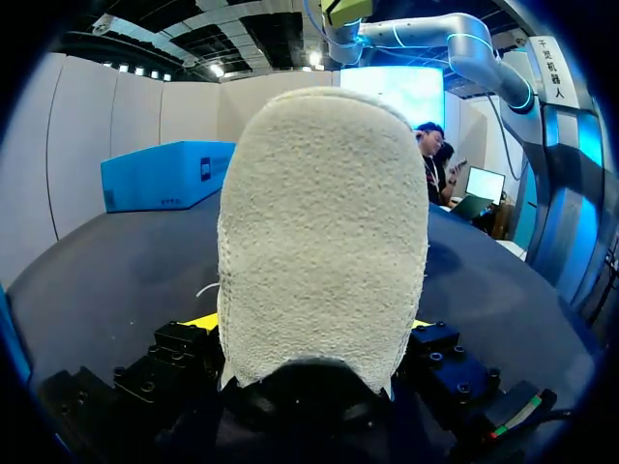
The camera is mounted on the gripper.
1. Camera-to-shoe near (324,233) range?
[1] 112 mm
[2] 12 mm
[3] 25 mm
[4] 53 mm
4
2. Report the depth value at the spot at pixel (170,194).
[1] 116 mm
[2] 67 mm
[3] 350 mm
[4] 202 mm
3
3. Tell me the distance between the camera and the spot at pixel (425,107).
[1] 2376 mm
[2] 722 mm
[3] 1310 mm
[4] 398 mm
3
4. Give the depth of the spot at pixel (158,155) relative to the camera.
[1] 472 mm
[2] 310 mm
2
